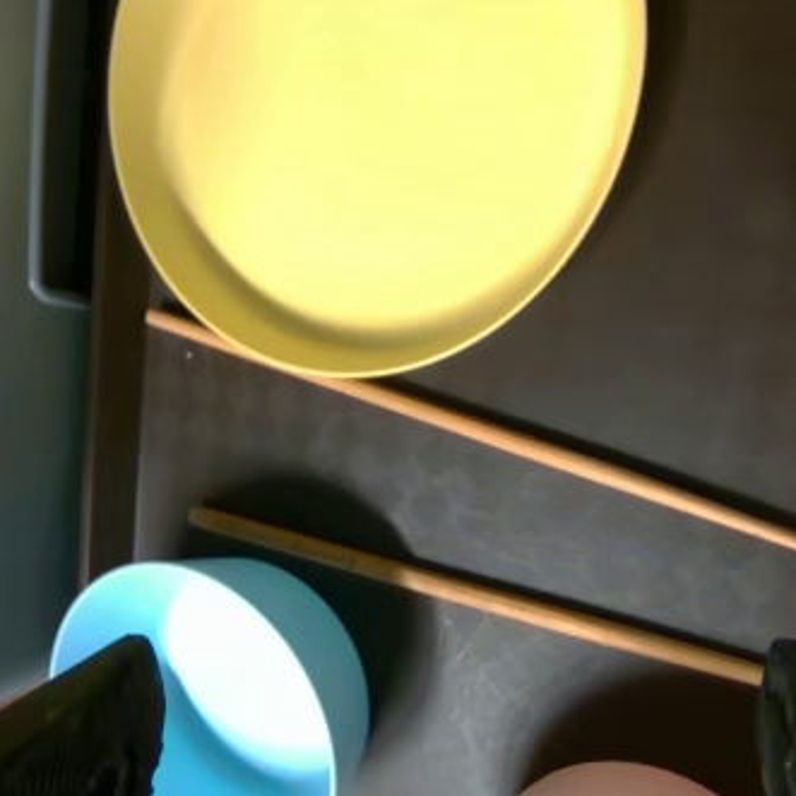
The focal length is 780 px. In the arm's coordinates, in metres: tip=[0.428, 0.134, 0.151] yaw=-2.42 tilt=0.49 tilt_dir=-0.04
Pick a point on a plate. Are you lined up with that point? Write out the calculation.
Plate: at (369, 138)
Going straight down, the gripper lands at: (634, 491)
Gap right in the picture ≈ -0.089 m
Gap up in the picture ≈ 0.112 m
Picture right, in the arm's axes = (cos(yaw), sin(yaw)) = (cos(-2.42), sin(-2.42)) = (-0.751, -0.661)
Picture up, in the arm's axes = (-sin(yaw), cos(yaw)) = (0.661, -0.751)
Move = gap right · picture right + gap up · picture up = -0.089 · (-0.751, -0.661) + 0.112 · (0.661, -0.751) = (0.141, -0.025) m
Goal = tip + move = (0.428, 0.134) + (0.141, -0.025) = (0.569, 0.109) m
Length of the move = √(0.141² + (-0.025)²) = 0.143 m
Lined up (within 0.02 m)? 0.143 ≥ 0.02, so no
